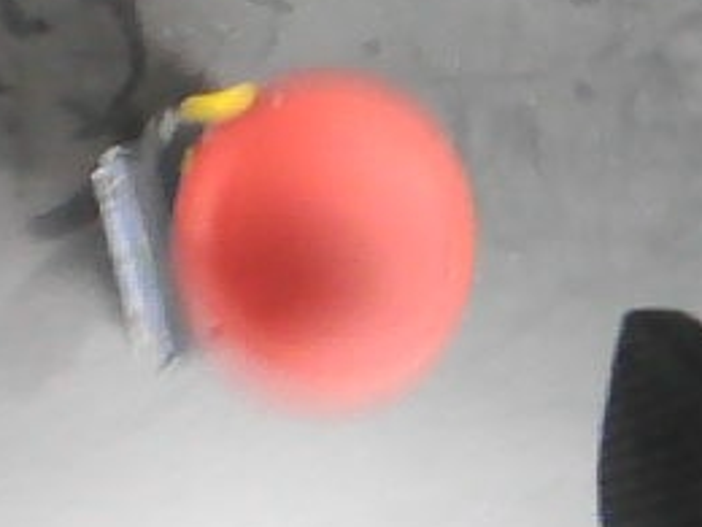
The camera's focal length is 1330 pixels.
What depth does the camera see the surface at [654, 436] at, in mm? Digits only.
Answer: 111
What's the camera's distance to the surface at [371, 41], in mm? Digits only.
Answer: 248
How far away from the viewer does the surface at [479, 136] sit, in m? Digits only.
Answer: 0.257
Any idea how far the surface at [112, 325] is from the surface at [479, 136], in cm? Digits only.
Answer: 7.8
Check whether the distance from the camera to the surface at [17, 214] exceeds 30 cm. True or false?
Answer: False.
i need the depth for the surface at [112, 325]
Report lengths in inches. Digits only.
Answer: 9.2
